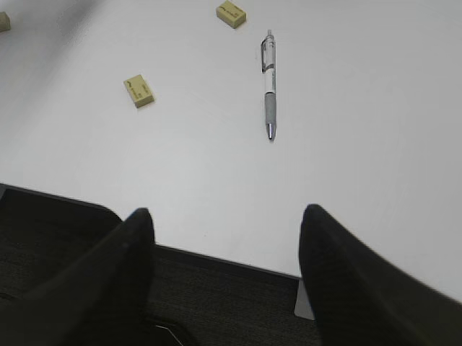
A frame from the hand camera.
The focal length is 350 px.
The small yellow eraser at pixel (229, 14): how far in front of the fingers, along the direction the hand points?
About 366 millimeters along the axis.

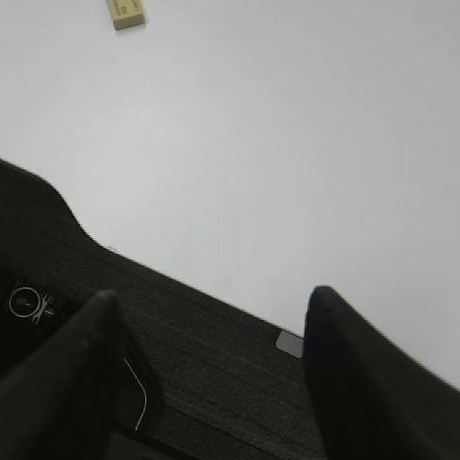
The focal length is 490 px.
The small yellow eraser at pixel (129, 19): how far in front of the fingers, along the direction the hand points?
About 259 millimeters along the axis.

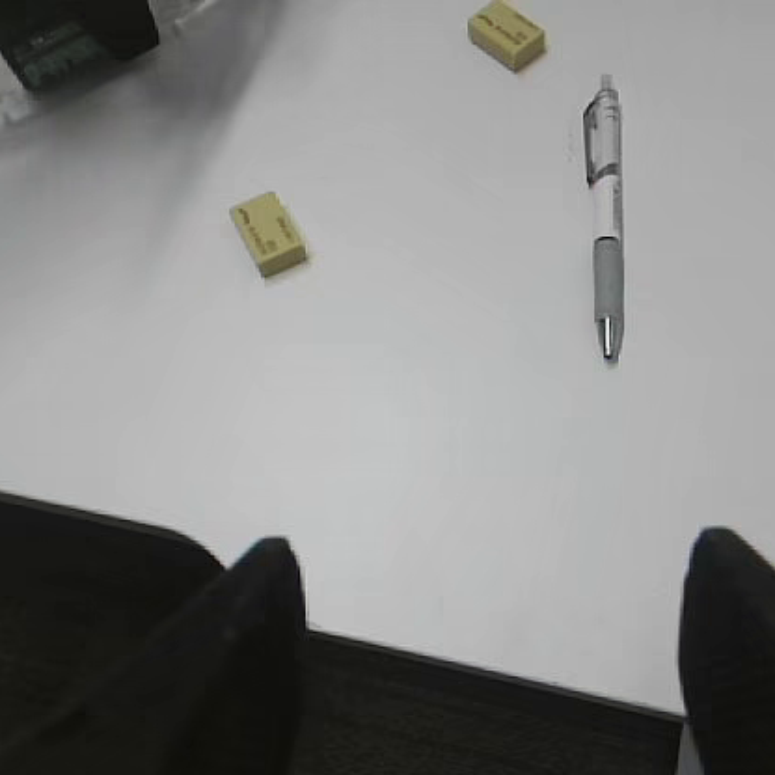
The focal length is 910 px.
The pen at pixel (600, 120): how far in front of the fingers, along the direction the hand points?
About 329 millimeters along the axis.

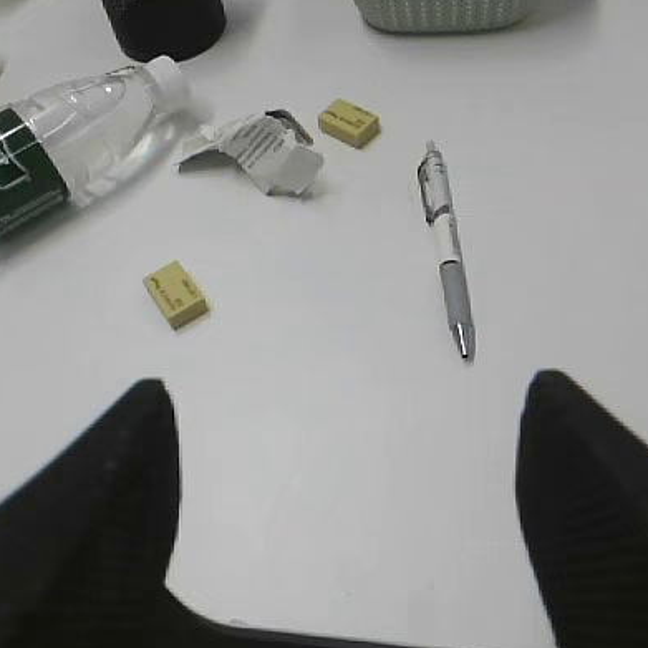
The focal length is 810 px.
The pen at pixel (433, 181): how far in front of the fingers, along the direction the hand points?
About 333 millimeters along the axis.

